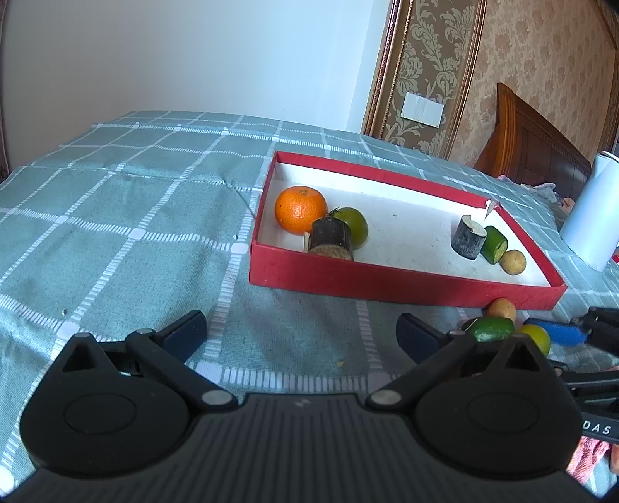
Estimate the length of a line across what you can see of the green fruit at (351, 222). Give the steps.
Physical size: about 3.3 cm
Edges: (340, 208), (365, 240)
Apparent size = sqrt((365 - 340)^2 + (240 - 208)^2) = 41 px
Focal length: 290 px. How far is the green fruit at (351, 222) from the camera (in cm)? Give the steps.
Distance = focal length * physical size / apparent size = 290 * 3.3 / 41 = 23.3 cm
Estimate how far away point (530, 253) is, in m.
0.271
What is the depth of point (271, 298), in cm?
18.2
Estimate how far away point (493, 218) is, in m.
0.347
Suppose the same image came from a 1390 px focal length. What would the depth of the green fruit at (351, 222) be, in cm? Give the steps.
Distance = focal length * physical size / apparent size = 1390 * 3.3 / 41 = 111.9 cm
